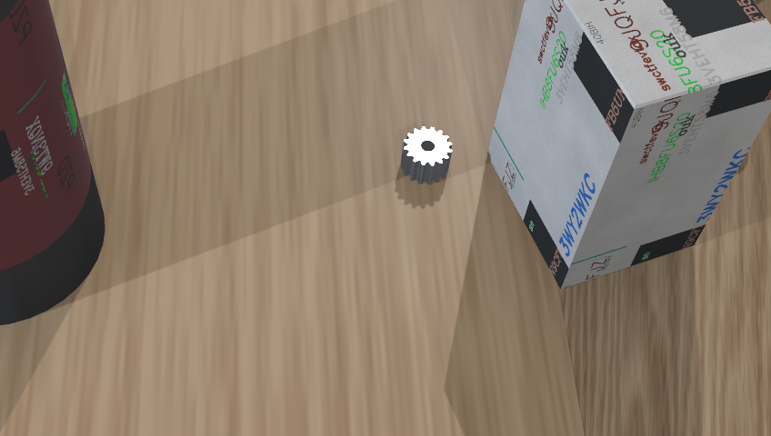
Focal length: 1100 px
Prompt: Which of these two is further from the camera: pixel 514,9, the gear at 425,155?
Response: Pixel 514,9

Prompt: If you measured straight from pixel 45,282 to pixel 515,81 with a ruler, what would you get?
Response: About 20.6 centimetres

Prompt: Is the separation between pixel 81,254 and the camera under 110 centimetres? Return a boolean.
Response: True

